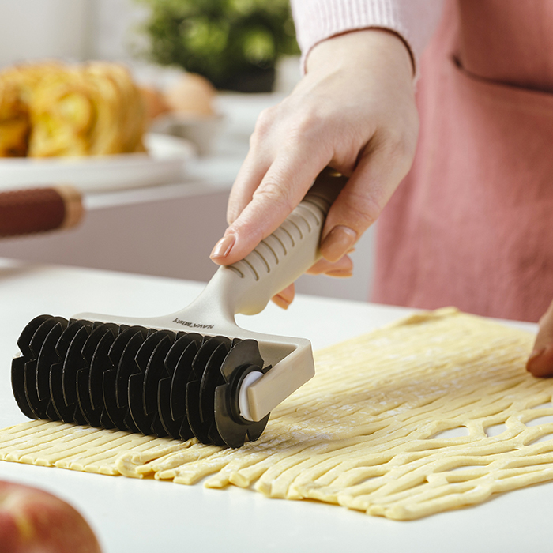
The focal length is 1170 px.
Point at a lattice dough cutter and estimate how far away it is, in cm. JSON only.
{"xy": [180, 351], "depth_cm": 56.1}
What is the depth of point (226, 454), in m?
0.555
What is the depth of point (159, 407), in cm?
55.8
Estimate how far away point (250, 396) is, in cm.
54.4
